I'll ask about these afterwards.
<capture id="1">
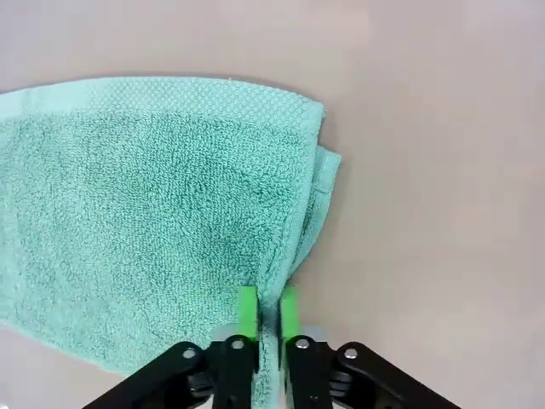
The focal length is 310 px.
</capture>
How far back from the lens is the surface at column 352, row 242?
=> 5.8 inches
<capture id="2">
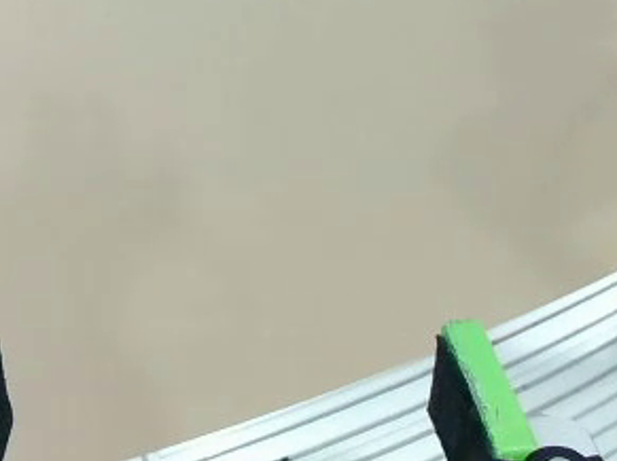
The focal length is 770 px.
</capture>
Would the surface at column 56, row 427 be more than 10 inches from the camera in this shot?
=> Yep
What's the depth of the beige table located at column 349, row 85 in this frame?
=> 28.5 inches
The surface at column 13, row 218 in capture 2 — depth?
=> 25.4 inches
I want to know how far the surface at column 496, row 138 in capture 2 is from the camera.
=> 28.9 inches
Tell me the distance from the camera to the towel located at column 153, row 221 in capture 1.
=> 5.5 inches
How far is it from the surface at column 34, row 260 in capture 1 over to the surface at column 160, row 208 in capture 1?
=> 3.9 inches
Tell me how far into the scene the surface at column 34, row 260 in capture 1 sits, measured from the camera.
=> 5.8 inches
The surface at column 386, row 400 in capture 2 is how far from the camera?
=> 31.3 inches
